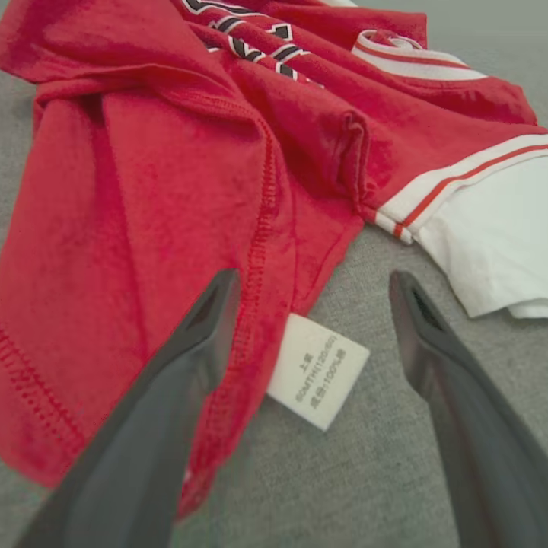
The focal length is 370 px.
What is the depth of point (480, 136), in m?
0.220
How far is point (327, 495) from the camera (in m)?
0.110
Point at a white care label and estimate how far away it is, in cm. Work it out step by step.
Pixel: (318, 368)
Edge pixels: (291, 410), (332, 330)
Apparent size = √((332 - 291)² + (410 - 330)²) = 90 px
Real size ≈ 2.6 cm
Distance from the camera = focal length × real size / apparent size = 370 × 2.6 / 90 = 10.7 cm
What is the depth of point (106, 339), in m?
0.120
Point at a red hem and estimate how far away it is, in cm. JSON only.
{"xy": [32, 404], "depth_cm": 10.1}
